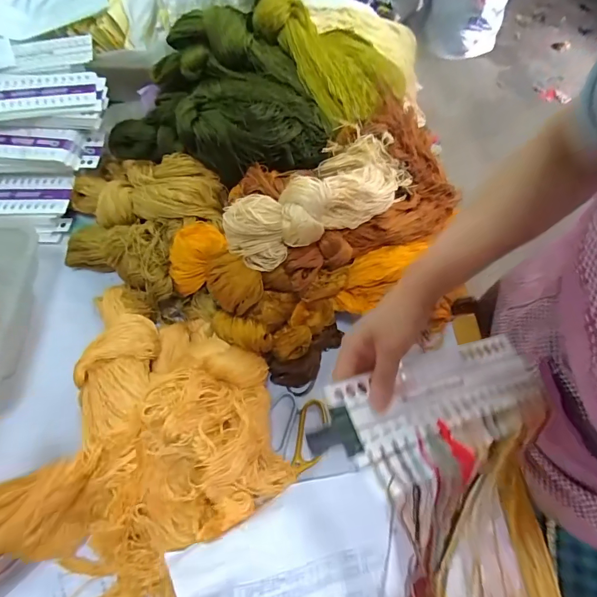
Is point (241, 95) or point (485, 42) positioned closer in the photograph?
point (241, 95)

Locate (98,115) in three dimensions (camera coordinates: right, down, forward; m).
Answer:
(-0.357, -0.327, 0.662)

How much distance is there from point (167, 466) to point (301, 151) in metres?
0.50

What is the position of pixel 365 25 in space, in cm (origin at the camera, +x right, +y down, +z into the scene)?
(13.2, -54.5, 75.2)

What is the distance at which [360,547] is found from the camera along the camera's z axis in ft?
1.79

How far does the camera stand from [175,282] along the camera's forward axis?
0.60 meters

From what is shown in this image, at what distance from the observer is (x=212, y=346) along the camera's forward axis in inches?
22.28

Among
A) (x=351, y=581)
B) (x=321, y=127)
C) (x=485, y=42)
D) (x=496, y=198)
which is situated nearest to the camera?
(x=496, y=198)

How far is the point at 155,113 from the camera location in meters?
0.72

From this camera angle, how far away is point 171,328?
60.6 cm

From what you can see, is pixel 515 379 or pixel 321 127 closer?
pixel 515 379

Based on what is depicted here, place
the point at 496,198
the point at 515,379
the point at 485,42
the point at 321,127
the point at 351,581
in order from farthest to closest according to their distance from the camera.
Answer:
the point at 485,42 → the point at 321,127 → the point at 351,581 → the point at 515,379 → the point at 496,198

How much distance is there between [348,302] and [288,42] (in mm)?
440

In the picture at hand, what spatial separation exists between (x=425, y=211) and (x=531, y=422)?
1.063 feet

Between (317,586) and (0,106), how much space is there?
0.86m

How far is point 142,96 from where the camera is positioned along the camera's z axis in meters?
0.73

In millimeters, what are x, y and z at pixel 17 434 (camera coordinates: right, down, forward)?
(-432, 206, 603)

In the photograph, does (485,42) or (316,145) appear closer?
(316,145)

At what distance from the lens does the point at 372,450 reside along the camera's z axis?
373 mm

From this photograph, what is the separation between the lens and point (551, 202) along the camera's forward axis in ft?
1.26

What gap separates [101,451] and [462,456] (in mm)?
411

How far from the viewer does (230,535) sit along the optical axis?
460 mm

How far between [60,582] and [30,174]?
0.63m
